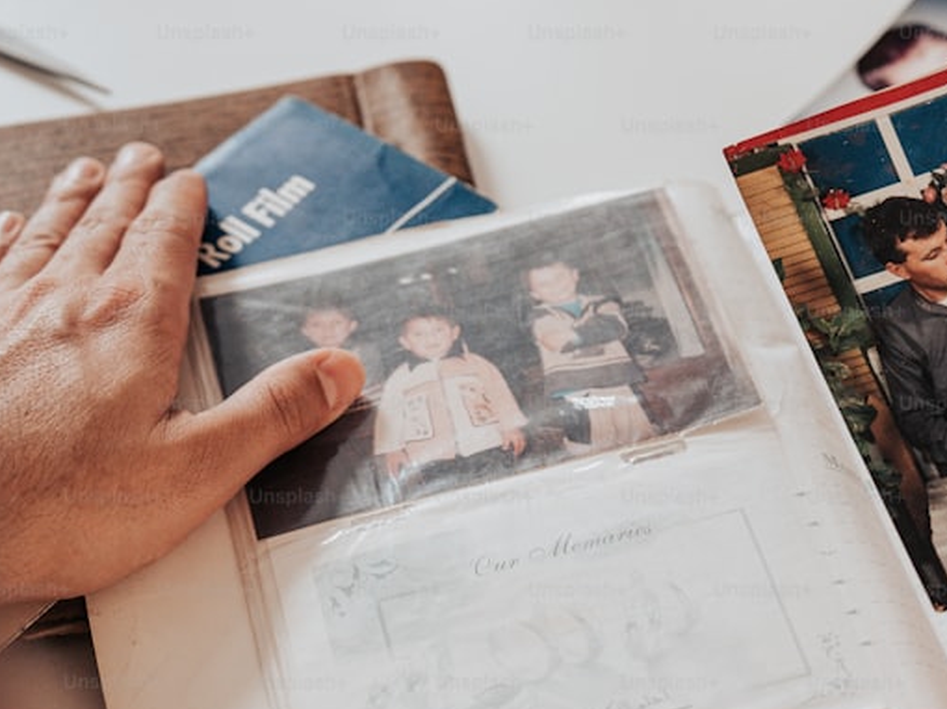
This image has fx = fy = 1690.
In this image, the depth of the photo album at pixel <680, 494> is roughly 46.0 centimetres.
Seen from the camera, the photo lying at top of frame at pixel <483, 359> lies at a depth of 48.9 centimetres.
